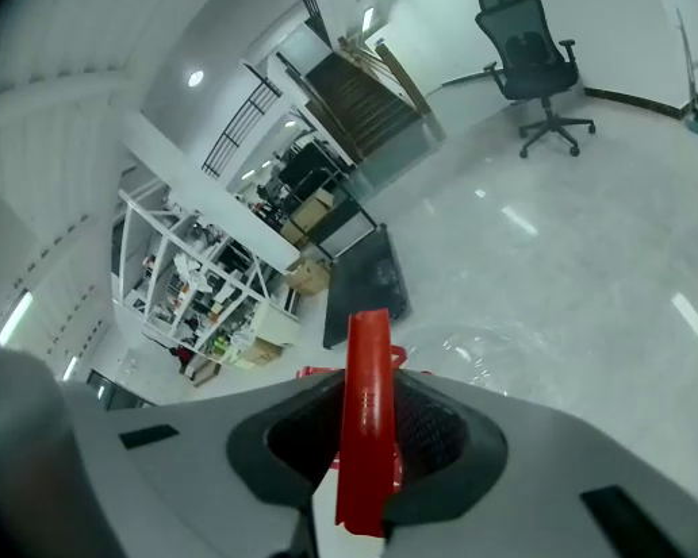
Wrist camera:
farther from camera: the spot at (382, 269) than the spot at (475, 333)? yep
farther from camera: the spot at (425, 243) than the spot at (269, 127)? nope
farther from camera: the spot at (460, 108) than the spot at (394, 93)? nope
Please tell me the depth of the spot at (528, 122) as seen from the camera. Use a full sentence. Seen from the camera, the spot at (528, 122) lies at a depth of 3.6 ft.
